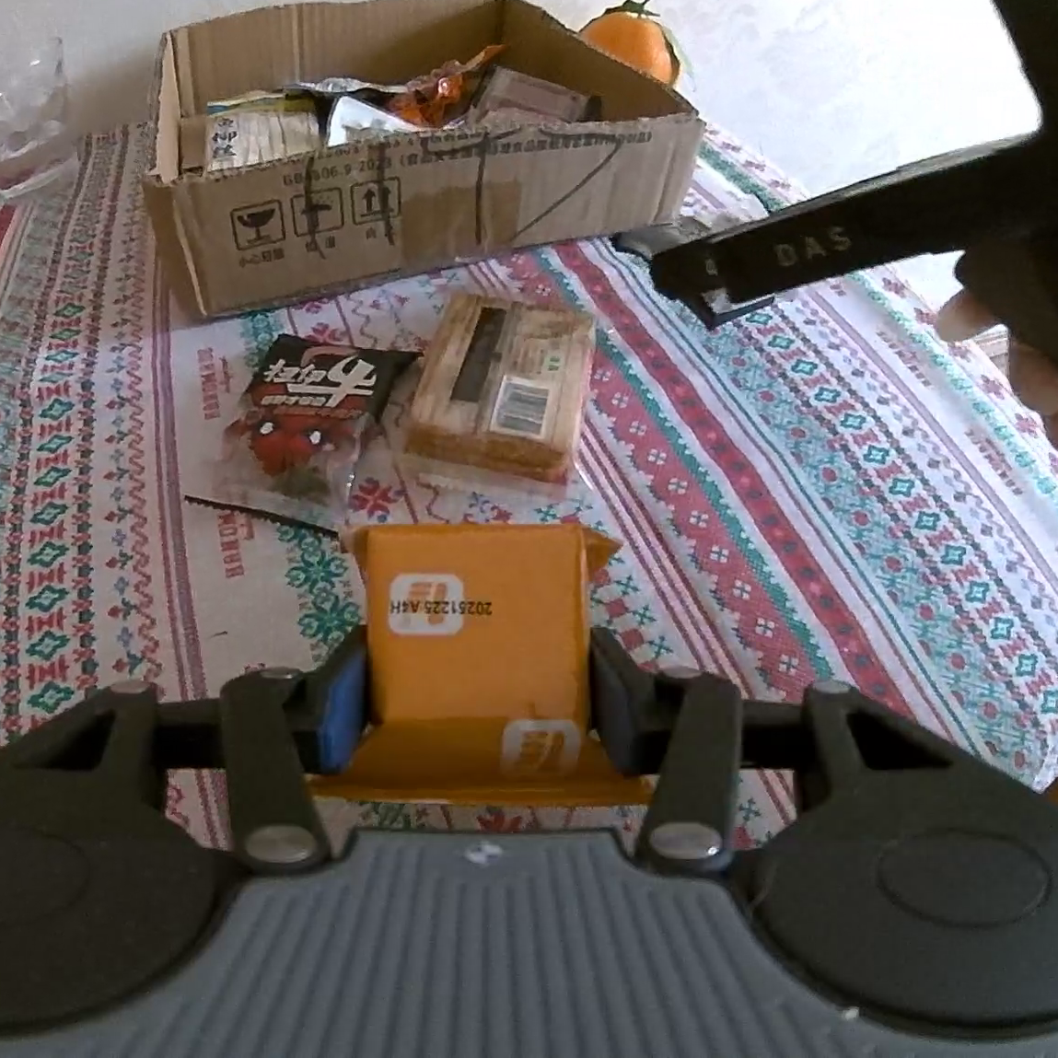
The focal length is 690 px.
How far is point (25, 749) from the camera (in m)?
0.069
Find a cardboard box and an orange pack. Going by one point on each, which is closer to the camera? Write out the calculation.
Cardboard box: pixel (344, 215), depth ≈ 25.8 cm
Orange pack: pixel (478, 615), depth ≈ 13.4 cm
Depths: 13.4 < 25.8
Closer to the camera: orange pack
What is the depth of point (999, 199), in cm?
11.6
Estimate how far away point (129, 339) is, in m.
0.270
